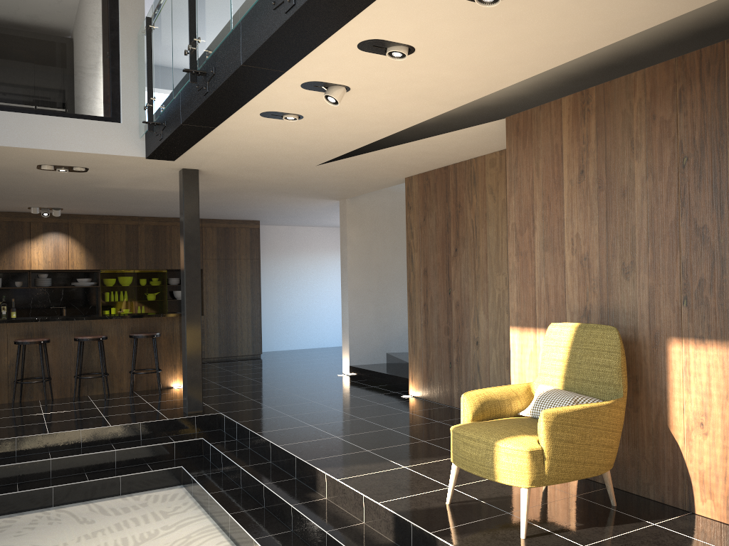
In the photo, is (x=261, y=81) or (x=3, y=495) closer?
(x=261, y=81)

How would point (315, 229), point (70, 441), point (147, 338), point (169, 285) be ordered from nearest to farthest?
point (70, 441) < point (147, 338) < point (169, 285) < point (315, 229)

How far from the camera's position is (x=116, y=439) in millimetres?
6388

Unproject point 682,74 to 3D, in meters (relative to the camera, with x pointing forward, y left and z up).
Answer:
(3.71, -1.87, 1.22)

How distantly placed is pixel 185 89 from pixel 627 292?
3.53m

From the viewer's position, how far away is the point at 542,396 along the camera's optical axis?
13.2ft

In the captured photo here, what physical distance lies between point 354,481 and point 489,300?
2734mm

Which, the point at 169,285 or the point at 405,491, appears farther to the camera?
the point at 169,285

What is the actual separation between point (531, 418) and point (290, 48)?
2657mm

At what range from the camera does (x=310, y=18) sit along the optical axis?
10.1ft

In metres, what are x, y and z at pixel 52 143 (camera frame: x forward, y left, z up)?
(5.89, 2.91, 1.29)

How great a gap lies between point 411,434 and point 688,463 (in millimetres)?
2543

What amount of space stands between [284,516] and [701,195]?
3.49 meters

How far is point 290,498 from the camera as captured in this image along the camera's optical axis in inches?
182

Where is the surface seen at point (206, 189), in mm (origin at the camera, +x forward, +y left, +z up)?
(8418, 2112, 1231)

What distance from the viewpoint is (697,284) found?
3.65 m

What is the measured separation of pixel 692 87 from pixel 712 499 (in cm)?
237

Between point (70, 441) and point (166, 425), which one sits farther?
point (166, 425)

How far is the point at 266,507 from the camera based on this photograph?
493cm

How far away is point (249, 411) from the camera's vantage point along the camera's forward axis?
6999mm

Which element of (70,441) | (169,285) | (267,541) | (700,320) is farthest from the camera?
(169,285)

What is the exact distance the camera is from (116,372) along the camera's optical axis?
8.42 meters

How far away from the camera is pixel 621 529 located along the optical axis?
348 cm
